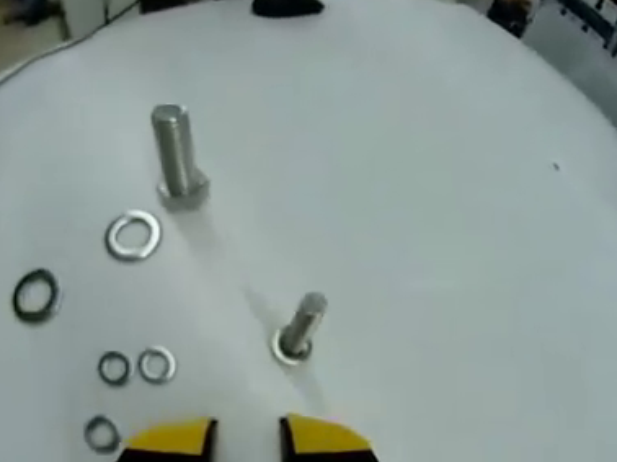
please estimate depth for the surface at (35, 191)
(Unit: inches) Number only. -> 7.6
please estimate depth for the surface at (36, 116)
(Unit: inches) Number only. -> 9.5
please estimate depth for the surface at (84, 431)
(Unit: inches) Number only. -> 4.7
